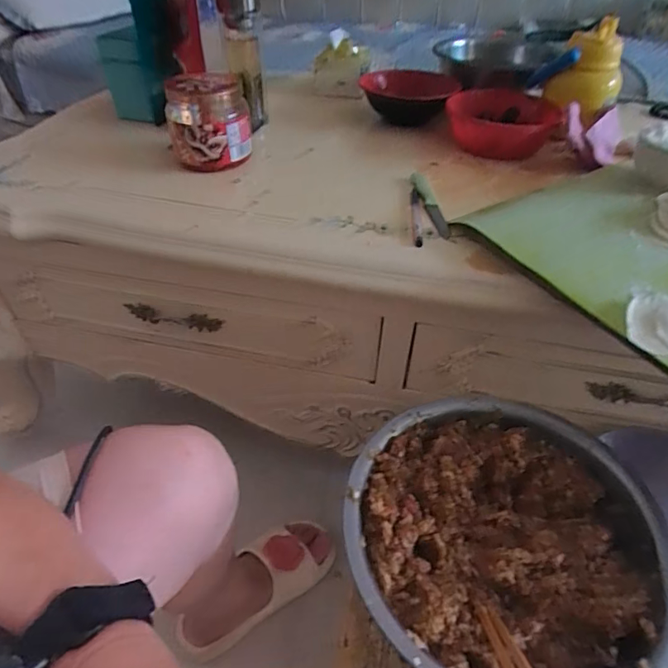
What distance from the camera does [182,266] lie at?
1.873 feet

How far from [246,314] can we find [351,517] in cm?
32.0

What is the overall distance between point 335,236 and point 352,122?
422mm

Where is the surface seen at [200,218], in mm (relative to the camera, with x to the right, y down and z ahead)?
(-162, -140, 571)

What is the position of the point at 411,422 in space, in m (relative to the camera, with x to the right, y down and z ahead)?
(0.075, 0.086, 0.454)

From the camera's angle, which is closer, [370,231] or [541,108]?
[370,231]

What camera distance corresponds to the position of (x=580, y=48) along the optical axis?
67.5 cm

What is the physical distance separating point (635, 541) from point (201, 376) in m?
0.576

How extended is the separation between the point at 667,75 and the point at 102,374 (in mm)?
1653

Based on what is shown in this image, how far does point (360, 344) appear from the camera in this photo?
60.2 cm

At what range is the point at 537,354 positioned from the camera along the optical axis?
551 millimetres

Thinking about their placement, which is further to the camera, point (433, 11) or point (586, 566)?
point (433, 11)

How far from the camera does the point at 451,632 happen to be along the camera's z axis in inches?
13.13

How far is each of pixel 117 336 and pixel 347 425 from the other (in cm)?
37.1

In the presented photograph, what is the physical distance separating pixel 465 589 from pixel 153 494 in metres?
0.252

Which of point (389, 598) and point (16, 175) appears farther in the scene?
point (16, 175)

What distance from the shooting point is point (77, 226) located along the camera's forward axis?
22.44 inches

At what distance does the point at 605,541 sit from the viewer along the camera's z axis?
39.1 centimetres

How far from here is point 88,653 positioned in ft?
0.682

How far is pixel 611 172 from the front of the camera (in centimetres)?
61.9

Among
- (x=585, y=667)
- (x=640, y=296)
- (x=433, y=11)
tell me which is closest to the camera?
(x=585, y=667)

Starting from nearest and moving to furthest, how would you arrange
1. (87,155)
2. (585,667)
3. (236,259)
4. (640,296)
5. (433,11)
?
(585,667) < (640,296) < (236,259) < (87,155) < (433,11)

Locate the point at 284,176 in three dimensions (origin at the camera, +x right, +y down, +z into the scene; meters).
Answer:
(-0.070, -0.223, 0.665)
